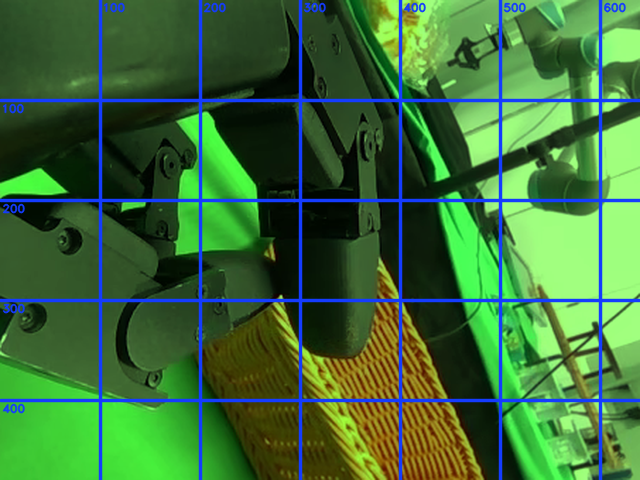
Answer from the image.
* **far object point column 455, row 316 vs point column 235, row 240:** Point column 455, row 316.
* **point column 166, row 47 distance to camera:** 7 centimetres.
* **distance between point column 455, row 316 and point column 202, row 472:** 72 centimetres.
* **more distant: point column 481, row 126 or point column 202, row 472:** Point column 481, row 126.
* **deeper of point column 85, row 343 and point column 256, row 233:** Point column 256, row 233.
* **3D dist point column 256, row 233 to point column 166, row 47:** 39 centimetres.
